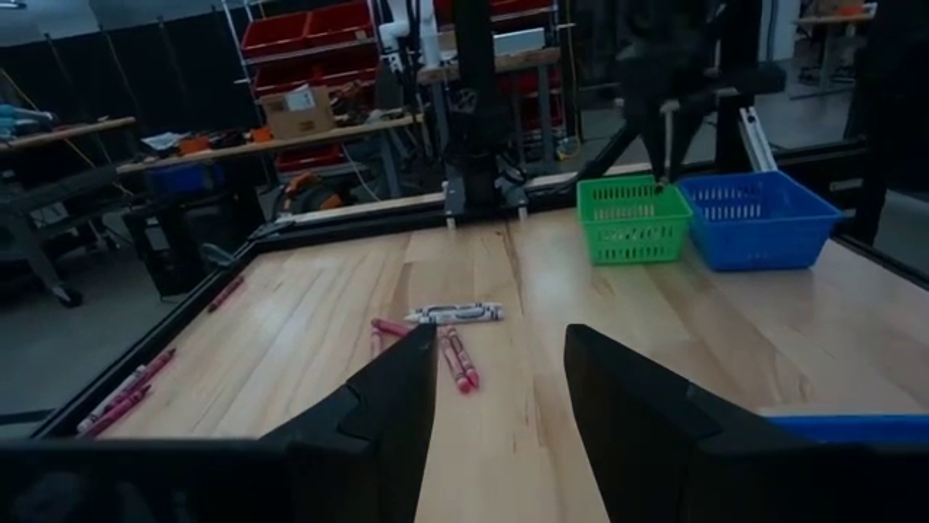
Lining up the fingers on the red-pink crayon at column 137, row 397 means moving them 12.2 inches left and 7.8 inches down.
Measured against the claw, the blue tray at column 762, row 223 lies right.
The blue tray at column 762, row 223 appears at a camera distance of 16.6 inches.
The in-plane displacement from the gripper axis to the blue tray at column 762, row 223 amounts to 10.1 inches right and 2.1 inches down.
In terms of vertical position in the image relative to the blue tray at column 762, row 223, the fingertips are further down.
